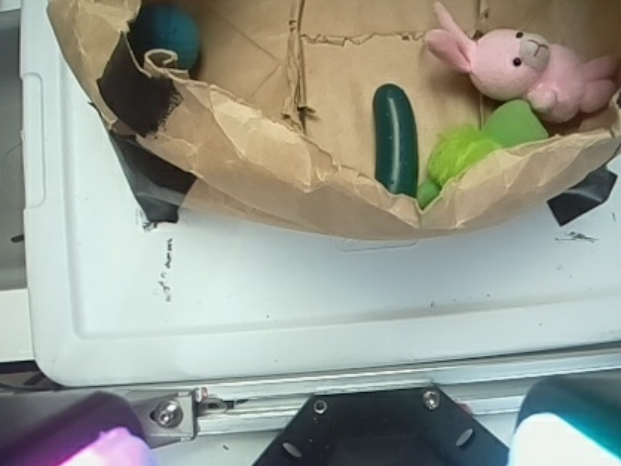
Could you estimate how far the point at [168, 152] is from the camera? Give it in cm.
~18.2 cm.

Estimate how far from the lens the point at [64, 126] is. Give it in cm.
~29.5 cm.

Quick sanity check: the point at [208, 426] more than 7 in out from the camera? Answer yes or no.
Yes.

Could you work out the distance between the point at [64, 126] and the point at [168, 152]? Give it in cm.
~15.2 cm.

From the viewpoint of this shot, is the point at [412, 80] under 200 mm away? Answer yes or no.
No.

